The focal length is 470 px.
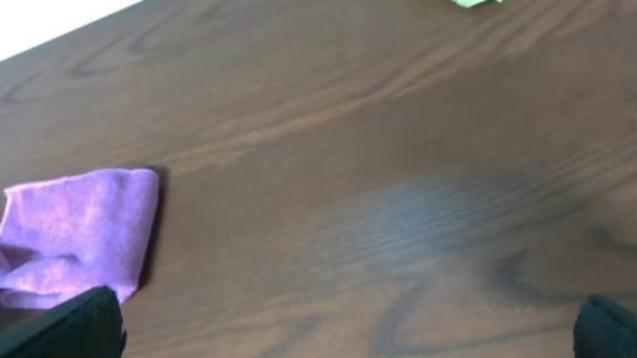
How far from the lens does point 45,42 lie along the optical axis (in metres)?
0.71

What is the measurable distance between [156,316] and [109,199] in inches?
4.53

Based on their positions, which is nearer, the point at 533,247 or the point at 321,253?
the point at 533,247

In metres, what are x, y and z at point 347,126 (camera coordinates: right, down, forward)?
(0.028, -0.050, 0.443)

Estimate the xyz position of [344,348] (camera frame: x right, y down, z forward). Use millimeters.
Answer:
(19, 122, 343)

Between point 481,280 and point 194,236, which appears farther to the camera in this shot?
point 194,236

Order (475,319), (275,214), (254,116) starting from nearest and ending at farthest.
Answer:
(475,319) < (275,214) < (254,116)

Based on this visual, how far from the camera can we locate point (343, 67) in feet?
1.59

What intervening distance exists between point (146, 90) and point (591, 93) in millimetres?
480

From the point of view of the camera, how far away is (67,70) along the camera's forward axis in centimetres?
65.6

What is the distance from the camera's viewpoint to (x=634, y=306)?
0.29m

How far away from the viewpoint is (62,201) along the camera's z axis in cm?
45.1

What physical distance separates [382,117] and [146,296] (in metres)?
0.26

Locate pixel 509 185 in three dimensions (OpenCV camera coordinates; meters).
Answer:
(0.150, 0.005, 0.360)

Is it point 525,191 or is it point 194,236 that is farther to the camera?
point 194,236

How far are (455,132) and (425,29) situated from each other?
0.443 feet

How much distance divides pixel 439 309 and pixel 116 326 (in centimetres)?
27.3

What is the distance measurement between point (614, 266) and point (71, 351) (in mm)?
332

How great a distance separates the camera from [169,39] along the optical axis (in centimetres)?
61.4

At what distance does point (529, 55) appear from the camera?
0.41 meters

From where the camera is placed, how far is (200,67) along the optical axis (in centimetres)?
56.2

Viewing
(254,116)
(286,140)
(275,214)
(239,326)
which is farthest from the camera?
(254,116)

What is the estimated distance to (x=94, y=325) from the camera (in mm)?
90
